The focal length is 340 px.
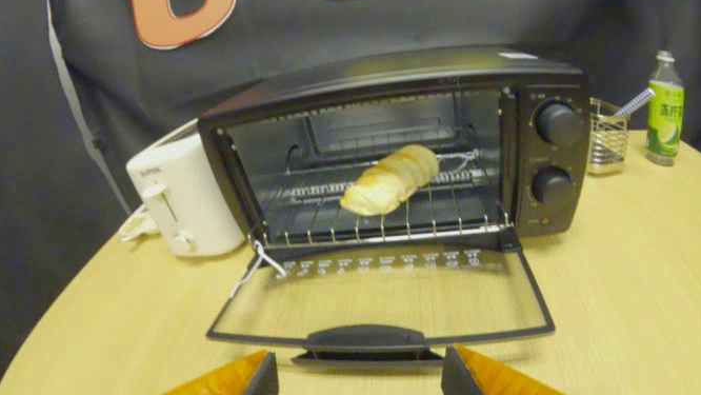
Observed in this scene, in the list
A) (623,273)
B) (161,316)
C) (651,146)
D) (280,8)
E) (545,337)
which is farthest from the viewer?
(280,8)

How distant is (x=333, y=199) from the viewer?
1.277 ft

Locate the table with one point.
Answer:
(680,292)

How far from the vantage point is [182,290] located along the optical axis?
14.77 inches

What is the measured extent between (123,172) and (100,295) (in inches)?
21.44

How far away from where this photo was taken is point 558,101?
22.2 centimetres

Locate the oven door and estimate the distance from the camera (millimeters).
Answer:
(382,297), 296 millimeters

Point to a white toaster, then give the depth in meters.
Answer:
[182,197], 0.359 meters

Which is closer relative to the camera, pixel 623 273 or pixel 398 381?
pixel 398 381

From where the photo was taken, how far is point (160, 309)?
0.348m

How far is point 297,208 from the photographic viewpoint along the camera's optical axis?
0.387 meters

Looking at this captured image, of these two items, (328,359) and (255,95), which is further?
(255,95)

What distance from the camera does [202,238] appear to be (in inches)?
15.38

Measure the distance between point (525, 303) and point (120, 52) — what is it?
0.973 metres

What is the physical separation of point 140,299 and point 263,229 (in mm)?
219

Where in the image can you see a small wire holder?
[607, 139]

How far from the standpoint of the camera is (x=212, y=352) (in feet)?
0.898

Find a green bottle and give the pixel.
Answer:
(665, 107)

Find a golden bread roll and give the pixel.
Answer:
[392,178]

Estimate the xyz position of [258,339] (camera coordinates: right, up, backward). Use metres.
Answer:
(-0.070, -0.119, -0.229)

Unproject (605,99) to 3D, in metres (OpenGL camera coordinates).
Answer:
(0.568, 0.275, -0.594)

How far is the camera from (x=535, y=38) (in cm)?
55.6

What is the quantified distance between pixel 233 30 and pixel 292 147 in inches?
16.25
